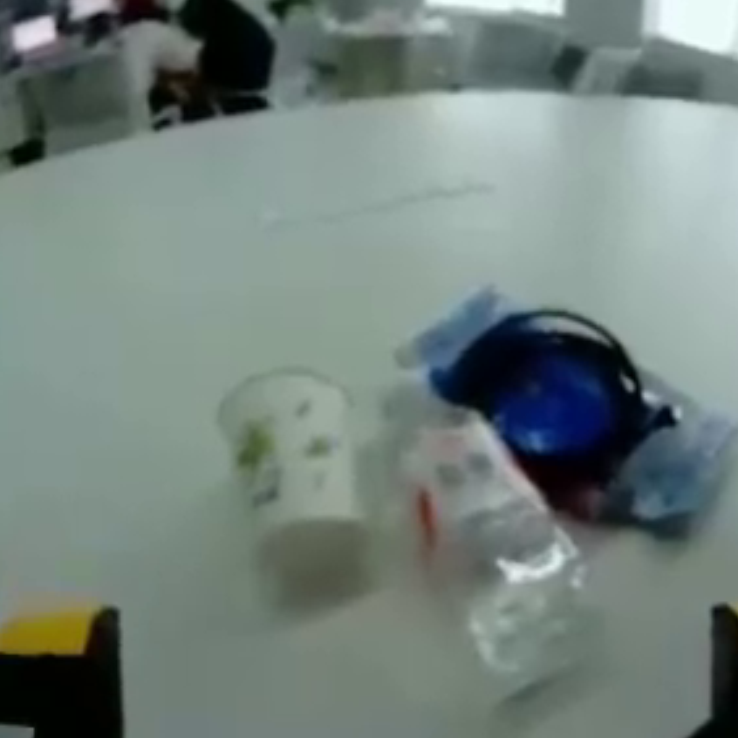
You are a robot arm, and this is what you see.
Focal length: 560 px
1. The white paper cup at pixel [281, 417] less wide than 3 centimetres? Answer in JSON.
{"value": false}
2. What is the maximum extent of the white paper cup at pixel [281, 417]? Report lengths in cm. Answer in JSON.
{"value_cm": 10.8}
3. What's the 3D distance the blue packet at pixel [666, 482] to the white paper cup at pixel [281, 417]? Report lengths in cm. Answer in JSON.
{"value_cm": 20.9}
